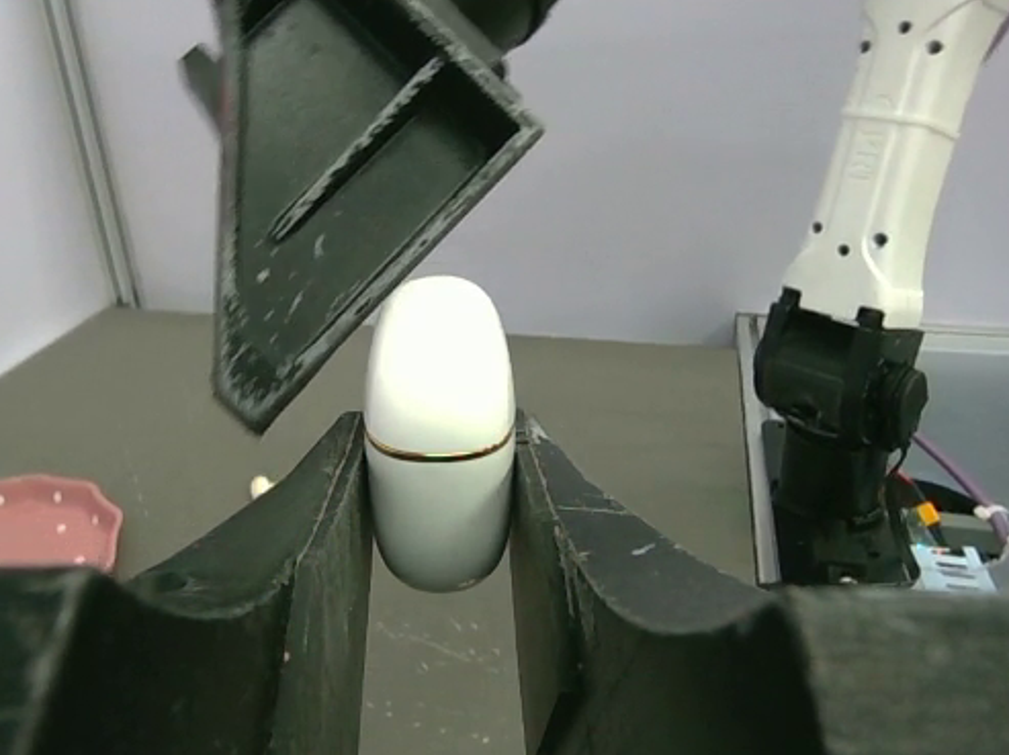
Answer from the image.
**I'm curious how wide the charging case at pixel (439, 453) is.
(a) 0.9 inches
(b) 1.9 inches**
(a)

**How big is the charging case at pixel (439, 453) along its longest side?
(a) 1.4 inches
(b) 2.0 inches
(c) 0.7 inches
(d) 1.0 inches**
(b)

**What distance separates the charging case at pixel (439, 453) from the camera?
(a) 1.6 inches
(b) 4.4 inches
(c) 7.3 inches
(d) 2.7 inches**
(b)

